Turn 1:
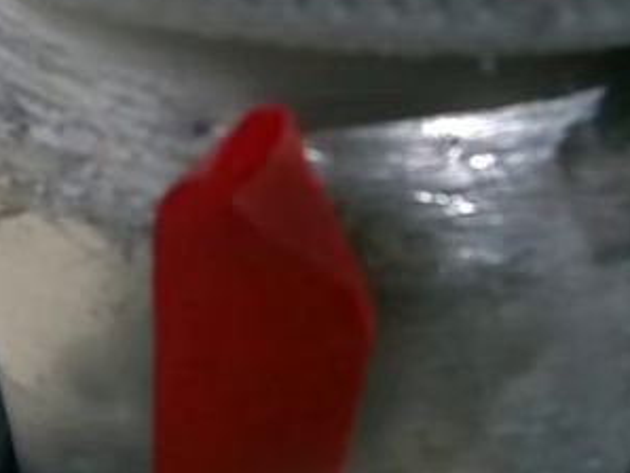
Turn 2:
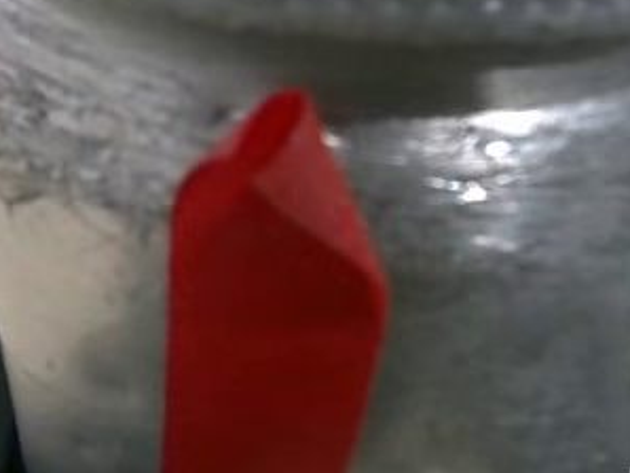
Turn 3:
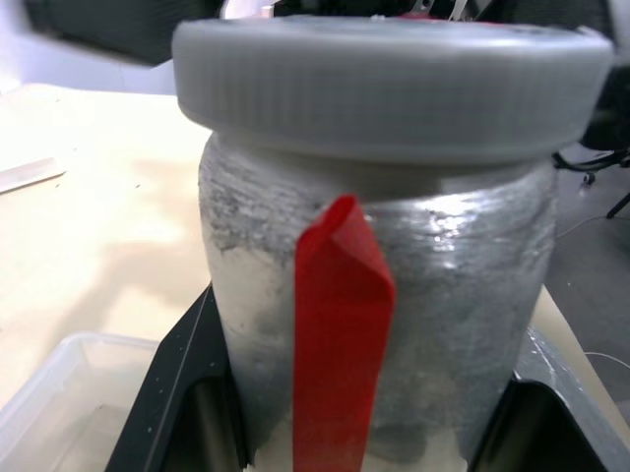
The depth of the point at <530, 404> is 6 cm.
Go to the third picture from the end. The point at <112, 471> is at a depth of 6 cm.
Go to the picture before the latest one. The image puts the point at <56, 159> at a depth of 5 cm.
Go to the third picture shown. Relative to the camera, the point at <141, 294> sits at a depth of 27 cm.
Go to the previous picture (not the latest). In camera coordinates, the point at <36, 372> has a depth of 6 cm.
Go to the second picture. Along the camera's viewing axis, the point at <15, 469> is 6 cm out.
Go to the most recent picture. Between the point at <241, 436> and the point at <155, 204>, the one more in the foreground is the point at <241, 436>.
